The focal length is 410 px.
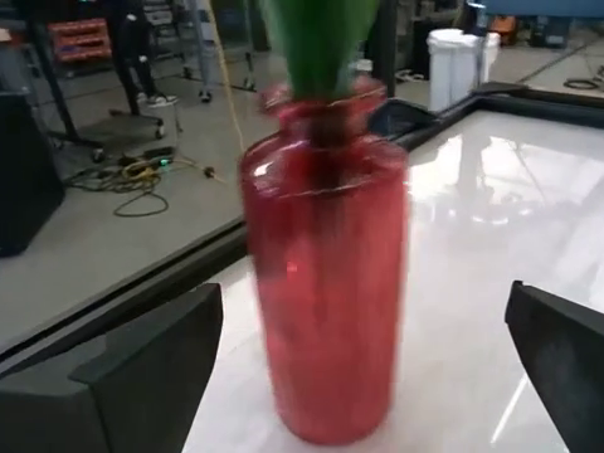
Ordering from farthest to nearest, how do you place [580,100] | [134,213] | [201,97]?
[201,97] → [134,213] → [580,100]

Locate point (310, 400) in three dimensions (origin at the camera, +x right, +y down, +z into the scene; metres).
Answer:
(0.003, 0.064, 0.149)

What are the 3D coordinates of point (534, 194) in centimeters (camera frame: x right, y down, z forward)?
(19.1, -2.6, 32.0)

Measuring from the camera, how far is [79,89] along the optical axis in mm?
3985

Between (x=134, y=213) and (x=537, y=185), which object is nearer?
(x=537, y=185)

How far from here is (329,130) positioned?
10.7cm

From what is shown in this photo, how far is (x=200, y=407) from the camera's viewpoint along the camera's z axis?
0.608 ft

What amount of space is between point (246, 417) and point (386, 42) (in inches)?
89.81

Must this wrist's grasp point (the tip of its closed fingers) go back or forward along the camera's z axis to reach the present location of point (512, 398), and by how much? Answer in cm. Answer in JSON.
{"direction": "forward", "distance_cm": 6.4}

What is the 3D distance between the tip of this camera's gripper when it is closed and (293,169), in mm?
41

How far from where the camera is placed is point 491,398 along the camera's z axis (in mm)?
173

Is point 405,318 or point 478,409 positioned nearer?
point 478,409

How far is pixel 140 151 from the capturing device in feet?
9.276

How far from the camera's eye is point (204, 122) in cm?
325.4

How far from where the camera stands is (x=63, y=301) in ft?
5.182

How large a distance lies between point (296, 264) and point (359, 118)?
0.045m

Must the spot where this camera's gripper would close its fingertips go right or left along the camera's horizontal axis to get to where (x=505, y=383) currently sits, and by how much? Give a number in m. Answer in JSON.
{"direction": "right", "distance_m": 0.075}

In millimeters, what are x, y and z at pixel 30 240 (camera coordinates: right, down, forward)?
(-1253, 68, 1969)

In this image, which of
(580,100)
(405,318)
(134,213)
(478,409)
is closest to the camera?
(478,409)

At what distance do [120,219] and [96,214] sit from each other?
15.8 cm

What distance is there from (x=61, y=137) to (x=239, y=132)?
48.89 inches

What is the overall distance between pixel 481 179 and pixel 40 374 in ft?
1.159

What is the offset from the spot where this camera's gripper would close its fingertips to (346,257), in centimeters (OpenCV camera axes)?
(-0.5, -1.1, 0.7)

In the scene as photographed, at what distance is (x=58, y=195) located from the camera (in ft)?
7.422

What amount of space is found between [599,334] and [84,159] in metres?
3.138

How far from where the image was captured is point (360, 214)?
110 mm

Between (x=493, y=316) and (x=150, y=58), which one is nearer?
(x=493, y=316)
